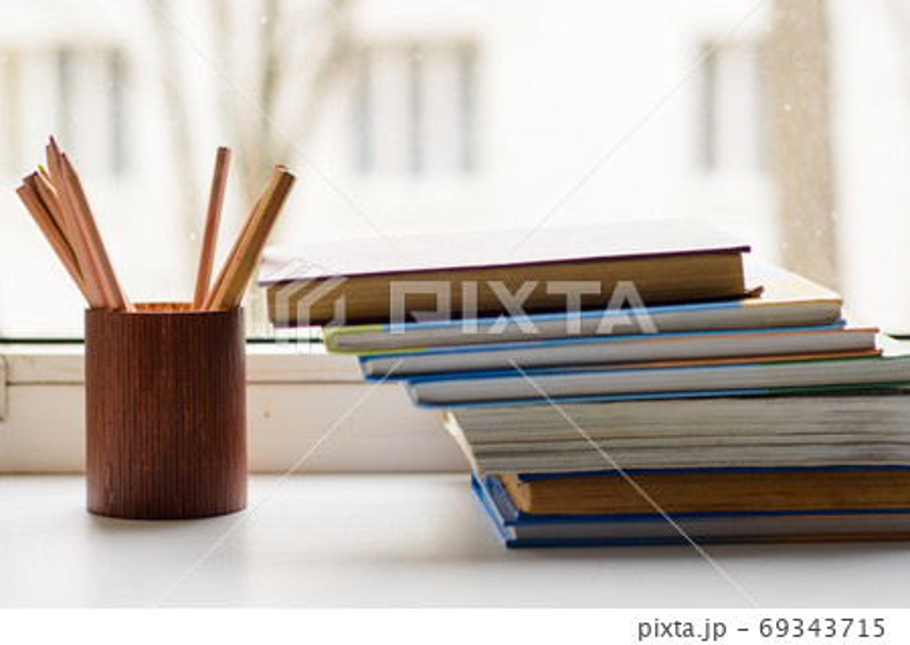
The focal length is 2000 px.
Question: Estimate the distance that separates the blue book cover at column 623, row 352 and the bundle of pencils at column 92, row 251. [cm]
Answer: approx 26 centimeters

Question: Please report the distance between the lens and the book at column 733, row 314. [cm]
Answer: About 86 centimeters from the camera.

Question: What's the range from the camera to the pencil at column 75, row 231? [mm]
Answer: It's about 924 millimeters away.

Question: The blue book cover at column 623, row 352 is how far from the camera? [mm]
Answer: 863 millimeters from the camera.

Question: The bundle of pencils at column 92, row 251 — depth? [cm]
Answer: The bundle of pencils at column 92, row 251 sits about 93 centimeters away.

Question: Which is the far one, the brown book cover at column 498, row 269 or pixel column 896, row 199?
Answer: My answer is pixel column 896, row 199.

